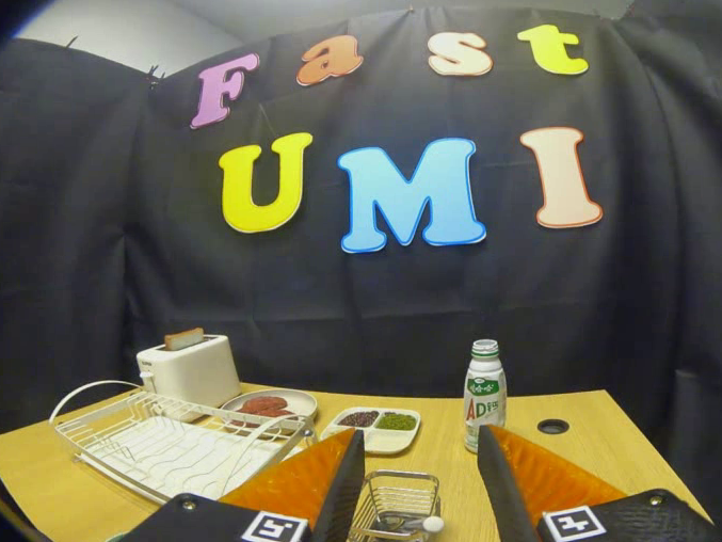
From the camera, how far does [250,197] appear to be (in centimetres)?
93.7

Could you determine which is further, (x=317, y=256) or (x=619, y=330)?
(x=317, y=256)

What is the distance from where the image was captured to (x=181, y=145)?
3.362 feet

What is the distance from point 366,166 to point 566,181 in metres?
0.486

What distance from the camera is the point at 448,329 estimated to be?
773mm

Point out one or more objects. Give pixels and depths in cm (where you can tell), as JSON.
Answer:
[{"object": "white wire dish rack", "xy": [178, 442]}, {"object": "plate", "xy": [304, 403], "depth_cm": 67.1}, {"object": "white toaster", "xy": [189, 369], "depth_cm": 61.9}, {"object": "small wire basket", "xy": [395, 522]}, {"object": "capped bottle", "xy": [484, 397], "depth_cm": 41.4}, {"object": "divided dish", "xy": [376, 428], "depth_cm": 53.3}]

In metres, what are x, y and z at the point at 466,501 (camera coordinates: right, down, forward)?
(0.112, 0.315, 0.314)

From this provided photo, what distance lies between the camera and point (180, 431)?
0.524m

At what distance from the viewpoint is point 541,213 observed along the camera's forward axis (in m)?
0.705

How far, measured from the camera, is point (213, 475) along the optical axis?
0.391 metres

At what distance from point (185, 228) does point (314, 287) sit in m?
0.493

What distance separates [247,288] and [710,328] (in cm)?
114.7

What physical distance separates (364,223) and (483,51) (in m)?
0.666

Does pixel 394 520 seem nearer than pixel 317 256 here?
Yes

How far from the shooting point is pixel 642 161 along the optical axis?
59.7 centimetres

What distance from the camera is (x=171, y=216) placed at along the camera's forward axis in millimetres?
1007

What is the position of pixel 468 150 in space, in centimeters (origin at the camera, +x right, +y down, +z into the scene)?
(24.5, -33.5, 76.4)

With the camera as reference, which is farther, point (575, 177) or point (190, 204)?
point (190, 204)
